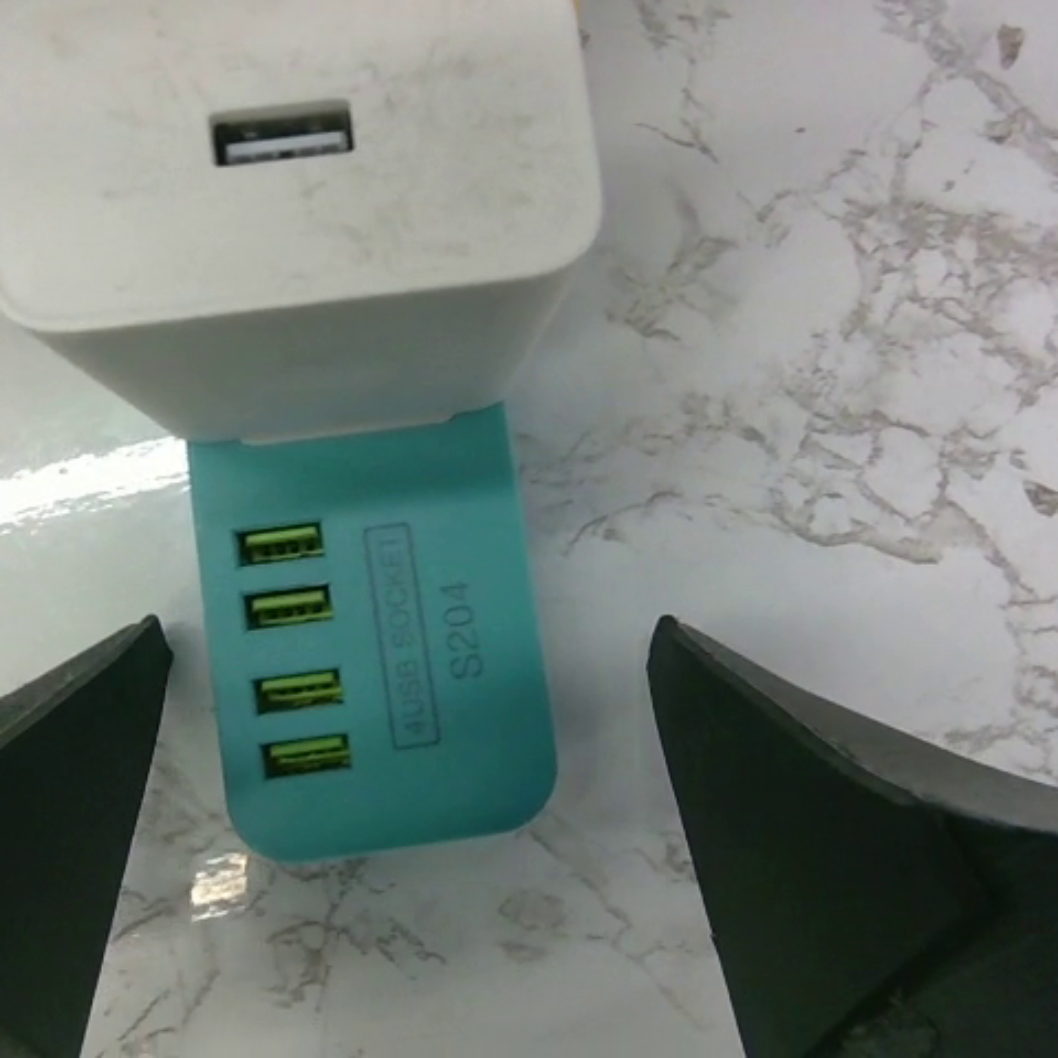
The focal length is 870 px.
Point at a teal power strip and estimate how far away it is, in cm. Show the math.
Location: (380, 682)
Edge pixels: (349, 437), (400, 844)
Apparent span = √((400 − 349)² + (844 − 437)²) = 410 px
True span ≈ 6.0 cm
Distance from the camera = focal length × true span / apparent span = 870 × 6.0 / 410 = 12.7 cm
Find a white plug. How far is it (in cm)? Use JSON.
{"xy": [292, 219], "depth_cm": 7.4}
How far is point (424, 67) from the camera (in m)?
0.076
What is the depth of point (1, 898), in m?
0.093
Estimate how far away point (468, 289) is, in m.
0.076
